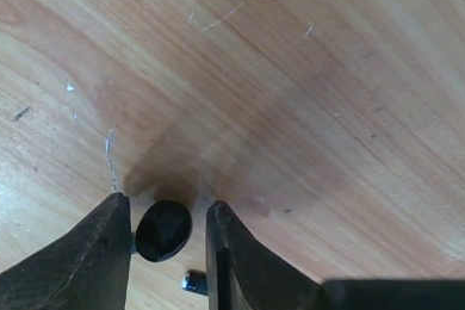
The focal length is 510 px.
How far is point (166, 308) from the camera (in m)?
0.19
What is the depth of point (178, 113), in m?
0.13
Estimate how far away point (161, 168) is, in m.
0.14
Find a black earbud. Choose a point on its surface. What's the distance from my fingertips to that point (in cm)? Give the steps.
Where the fingertips would meet: pixel (166, 205), depth ≈ 14.9 cm
Black earbud: pixel (162, 231), depth ≈ 14.8 cm
Ahead = object depth - fingertip depth = 14.8 - 14.9 = -0.1 cm
Right of the fingertips ≈ -0.1 cm
Down from the fingertips ≈ 0.7 cm
Total distance = √(ahead² + right² + down²) = √((-0.1)² + (-0.1)² + 0.7²) = 0.7 cm
